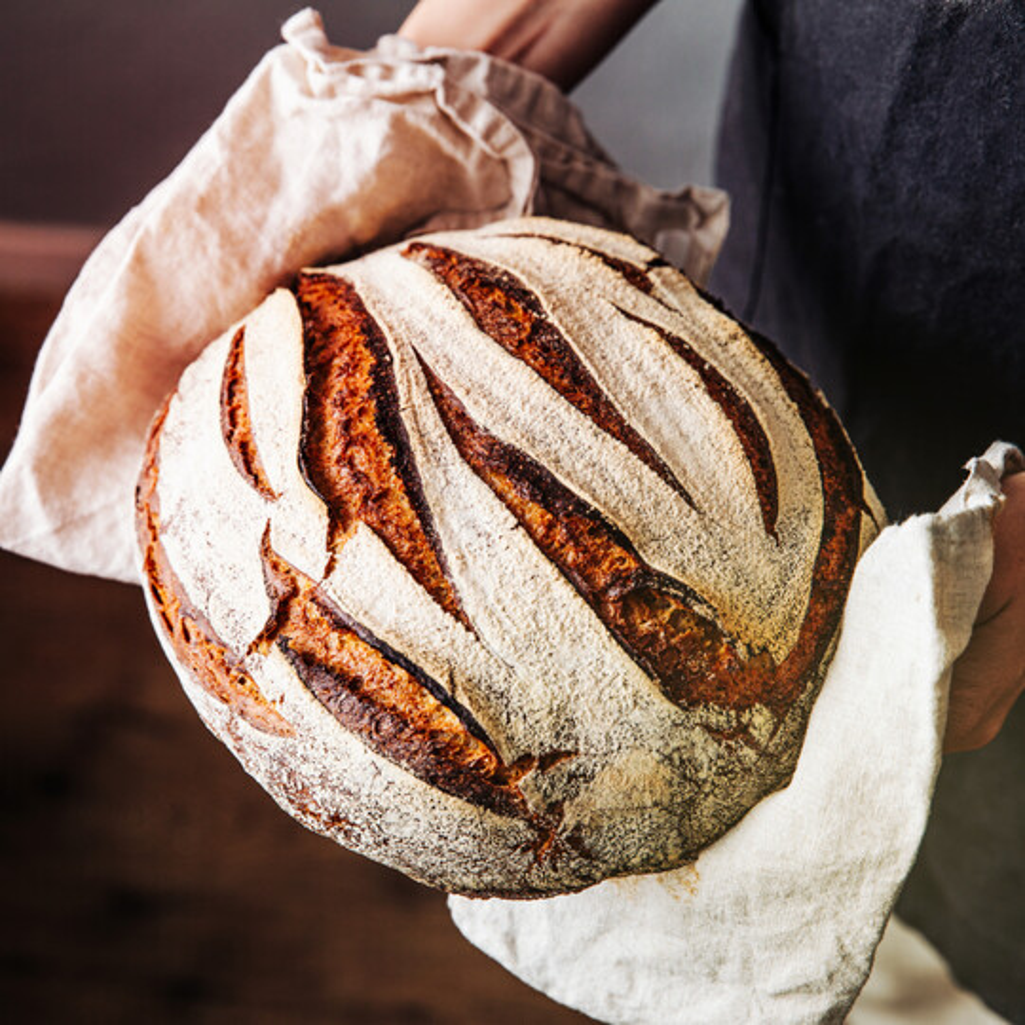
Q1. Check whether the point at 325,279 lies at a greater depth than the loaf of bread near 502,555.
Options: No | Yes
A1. Yes

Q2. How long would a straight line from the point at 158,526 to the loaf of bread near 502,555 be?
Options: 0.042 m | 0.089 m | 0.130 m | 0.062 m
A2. 0.130 m

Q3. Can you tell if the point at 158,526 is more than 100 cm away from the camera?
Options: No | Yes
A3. No

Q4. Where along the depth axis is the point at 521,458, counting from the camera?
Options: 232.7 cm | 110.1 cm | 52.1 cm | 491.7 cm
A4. 52.1 cm

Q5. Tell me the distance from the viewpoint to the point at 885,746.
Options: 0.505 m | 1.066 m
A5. 0.505 m

